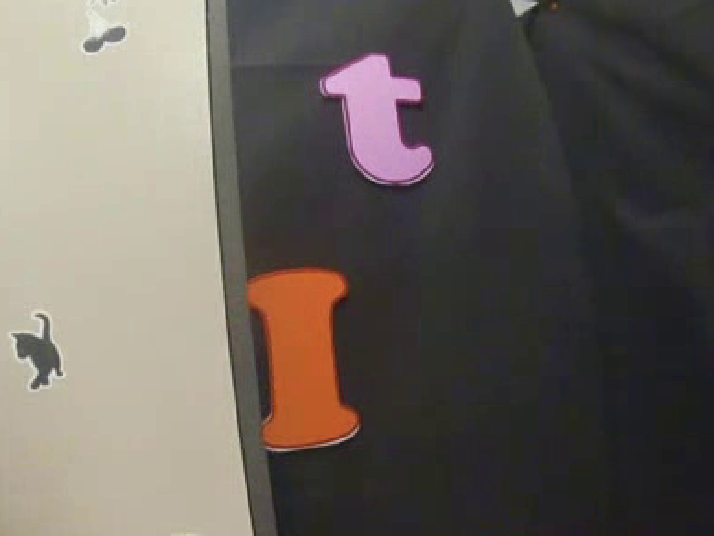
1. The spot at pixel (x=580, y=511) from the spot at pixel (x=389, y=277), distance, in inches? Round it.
Approximately 25 inches
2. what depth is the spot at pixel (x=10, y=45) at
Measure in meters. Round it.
Approximately 0.37 meters
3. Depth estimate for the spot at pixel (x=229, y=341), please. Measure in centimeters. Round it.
Approximately 37 centimeters
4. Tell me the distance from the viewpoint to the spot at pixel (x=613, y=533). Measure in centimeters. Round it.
Approximately 93 centimeters
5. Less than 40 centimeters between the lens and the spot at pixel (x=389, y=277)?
Nope
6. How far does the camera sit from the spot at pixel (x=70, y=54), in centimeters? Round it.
Approximately 38 centimeters
